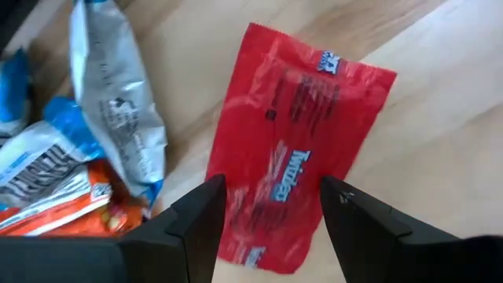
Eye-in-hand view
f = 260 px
* **alignment offset from the tool axis to the red packet near (302, 150):** Right by 1 cm and up by 2 cm
* **viewer distance to the red packet near (302, 150):** 10 cm
